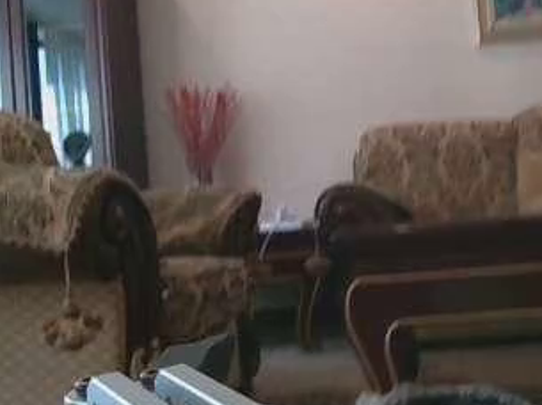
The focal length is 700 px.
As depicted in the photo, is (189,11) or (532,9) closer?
(532,9)

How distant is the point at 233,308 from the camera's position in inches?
75.47

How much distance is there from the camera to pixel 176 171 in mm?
3752

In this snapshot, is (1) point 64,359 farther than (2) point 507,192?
No

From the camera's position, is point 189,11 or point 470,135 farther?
point 189,11

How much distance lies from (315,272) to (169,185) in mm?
1183

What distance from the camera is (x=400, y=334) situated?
138.1 centimetres

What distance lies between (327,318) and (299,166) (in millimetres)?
979

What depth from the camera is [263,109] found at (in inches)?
144.03

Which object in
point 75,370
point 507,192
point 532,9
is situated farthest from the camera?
point 532,9

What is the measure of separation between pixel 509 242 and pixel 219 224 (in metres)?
0.972

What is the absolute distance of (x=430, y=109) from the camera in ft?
11.377

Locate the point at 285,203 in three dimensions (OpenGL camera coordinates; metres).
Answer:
(0.080, -0.003, -3.591)

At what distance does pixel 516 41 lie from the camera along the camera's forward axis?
3377 mm

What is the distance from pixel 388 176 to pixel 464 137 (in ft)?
1.310

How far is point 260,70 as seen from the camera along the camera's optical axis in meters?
3.669

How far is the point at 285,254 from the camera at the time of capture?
2.776m

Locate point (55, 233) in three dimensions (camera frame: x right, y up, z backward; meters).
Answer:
(-0.362, -0.052, -1.249)

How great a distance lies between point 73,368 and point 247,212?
0.946 metres

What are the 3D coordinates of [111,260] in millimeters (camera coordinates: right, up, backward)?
(-296, -108, -1367)

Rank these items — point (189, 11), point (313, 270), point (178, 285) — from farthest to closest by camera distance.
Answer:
point (189, 11), point (313, 270), point (178, 285)

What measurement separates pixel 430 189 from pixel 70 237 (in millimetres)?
2169

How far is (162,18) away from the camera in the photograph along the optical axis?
379.2 centimetres
